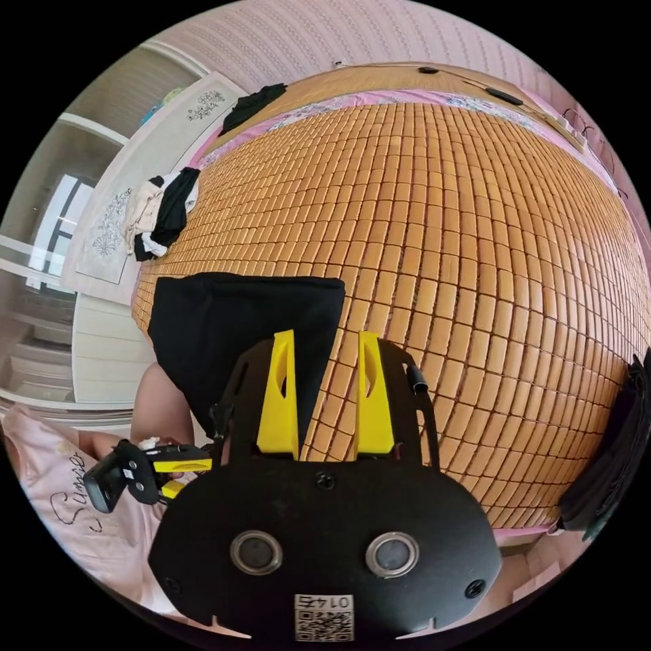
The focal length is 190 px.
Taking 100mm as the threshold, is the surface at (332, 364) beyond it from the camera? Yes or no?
yes
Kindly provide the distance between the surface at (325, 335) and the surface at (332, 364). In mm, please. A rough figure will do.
36mm
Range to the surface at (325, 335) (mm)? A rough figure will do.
227mm
